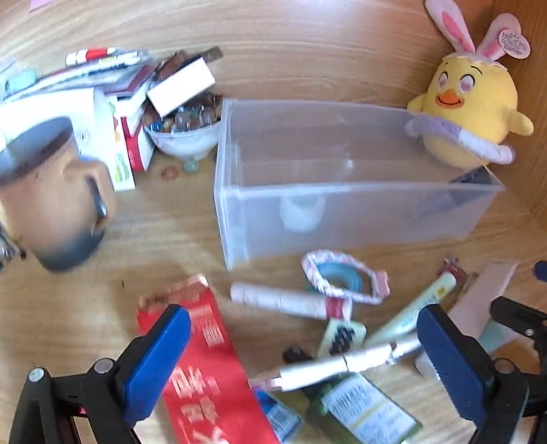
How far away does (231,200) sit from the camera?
0.556 ft

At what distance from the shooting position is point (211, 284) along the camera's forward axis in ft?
0.687

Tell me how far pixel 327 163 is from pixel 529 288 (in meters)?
0.281

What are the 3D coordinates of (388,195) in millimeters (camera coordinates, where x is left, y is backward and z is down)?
(-81, -187, -19)

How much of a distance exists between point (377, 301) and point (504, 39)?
41.7 centimetres

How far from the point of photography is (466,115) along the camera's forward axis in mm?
274

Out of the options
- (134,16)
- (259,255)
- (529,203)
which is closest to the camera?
(259,255)

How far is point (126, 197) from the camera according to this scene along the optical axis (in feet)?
0.922

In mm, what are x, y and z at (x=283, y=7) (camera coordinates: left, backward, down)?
(-4, -280, -273)

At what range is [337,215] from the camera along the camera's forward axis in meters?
0.197

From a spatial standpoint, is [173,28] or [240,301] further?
[173,28]

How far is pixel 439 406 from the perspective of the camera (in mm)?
134

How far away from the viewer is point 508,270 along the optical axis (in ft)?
0.581

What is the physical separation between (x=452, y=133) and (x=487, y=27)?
267 mm

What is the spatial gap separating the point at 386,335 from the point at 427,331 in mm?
87

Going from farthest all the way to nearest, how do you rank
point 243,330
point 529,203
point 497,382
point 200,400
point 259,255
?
point 529,203 > point 259,255 > point 243,330 > point 200,400 > point 497,382

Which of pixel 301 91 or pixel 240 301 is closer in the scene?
pixel 240 301

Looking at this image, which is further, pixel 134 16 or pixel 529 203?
pixel 529 203

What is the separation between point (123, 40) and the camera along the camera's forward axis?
0.878 feet

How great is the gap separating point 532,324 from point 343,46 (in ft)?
1.263

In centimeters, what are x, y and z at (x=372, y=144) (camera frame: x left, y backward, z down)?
(-12.5, -33.3, -10.1)

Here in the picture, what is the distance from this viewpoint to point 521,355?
5.81 inches

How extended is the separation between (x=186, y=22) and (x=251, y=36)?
0.088 meters
